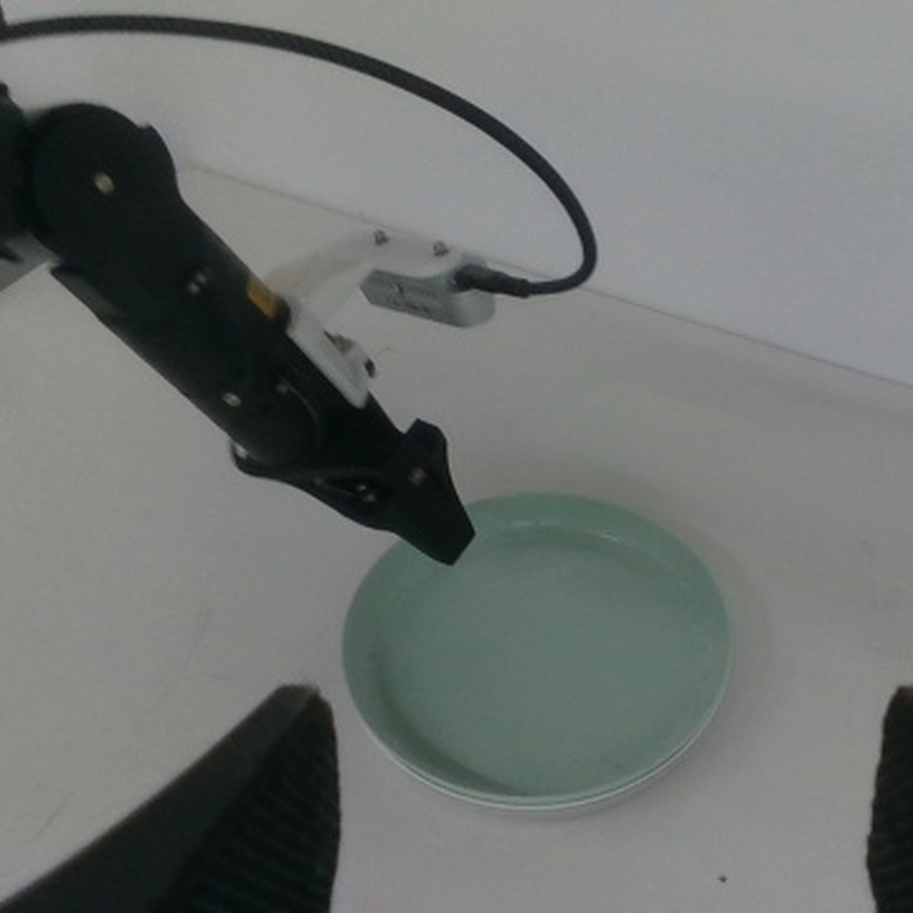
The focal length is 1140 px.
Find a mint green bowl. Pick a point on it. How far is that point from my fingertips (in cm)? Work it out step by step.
Where the fingertips would meet: pixel (601, 771), depth ≈ 11.9 cm
Mint green bowl: pixel (538, 658), depth ≈ 55.4 cm
Forward = object depth - fingertip depth = 55.4 - 11.9 = 43.5 cm
Right of the fingertips ≈ -0.4 cm
Down from the fingertips ≈ 6.3 cm
Total distance = √(forward² + right² + down²) = √(43.5² + (-0.4)² + 6.3²) = 44.0 cm
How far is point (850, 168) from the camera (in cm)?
62.4
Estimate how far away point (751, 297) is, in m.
0.717
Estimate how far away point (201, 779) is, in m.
0.093
